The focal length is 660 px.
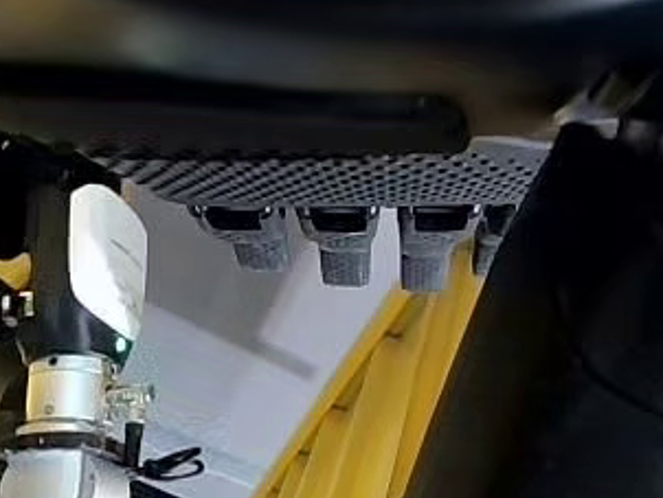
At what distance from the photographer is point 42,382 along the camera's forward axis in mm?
396

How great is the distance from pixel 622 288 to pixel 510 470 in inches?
0.85

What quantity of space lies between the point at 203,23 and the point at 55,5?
0.036 feet

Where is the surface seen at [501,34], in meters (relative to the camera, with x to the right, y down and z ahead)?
(0.012, -0.015, 0.049)

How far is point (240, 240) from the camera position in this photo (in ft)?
0.411

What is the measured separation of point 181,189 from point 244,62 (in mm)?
43

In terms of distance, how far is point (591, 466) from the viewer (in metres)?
0.059

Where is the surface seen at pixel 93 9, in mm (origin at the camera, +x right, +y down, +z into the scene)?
(-17, -17, 53)

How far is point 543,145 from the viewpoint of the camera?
79 millimetres

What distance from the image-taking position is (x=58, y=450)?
1.293 ft

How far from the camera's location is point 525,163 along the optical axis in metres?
0.082

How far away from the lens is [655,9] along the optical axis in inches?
1.83

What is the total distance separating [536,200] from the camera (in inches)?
2.59

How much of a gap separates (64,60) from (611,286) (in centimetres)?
4.9

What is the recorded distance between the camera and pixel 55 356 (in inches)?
15.62

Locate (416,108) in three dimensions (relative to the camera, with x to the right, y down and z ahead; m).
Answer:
(0.007, -0.012, 0.059)
